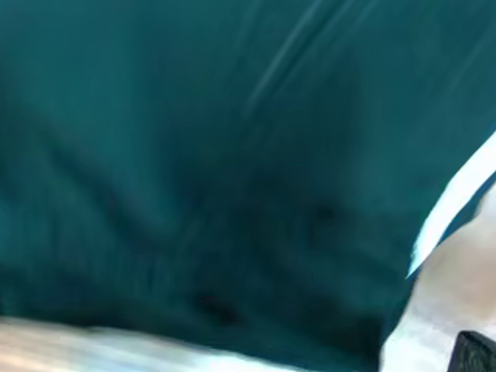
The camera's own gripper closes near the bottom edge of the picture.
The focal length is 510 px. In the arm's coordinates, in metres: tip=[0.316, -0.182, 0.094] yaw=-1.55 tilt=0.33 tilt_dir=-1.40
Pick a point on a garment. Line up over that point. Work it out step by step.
Garment: pixel (141, 106)
Where the gripper would land: (118, 165)
Gap right in the image ≈ 0.009 m
Gap up in the image ≈ 0.021 m
Image right, in the arm's axes = (cos(yaw), sin(yaw)) = (cos(-1.55), sin(-1.55)) = (0.021, -1.000)
Image up, in the arm's axes = (-sin(yaw), cos(yaw)) = (1.000, 0.021)
Move = gap right · image right + gap up · image up = 0.009 · (0.021, -1.000) + 0.021 · (1.000, 0.021) = (0.021, -0.009) m
New position = tip + move = (0.316, -0.182) + (0.021, -0.009) = (0.337, -0.191) m
Distance to move = √(0.021² + (-0.009)²) = 0.023 m
Already lined up (within 0.02 m)? 0.023 ≥ 0.02, so no
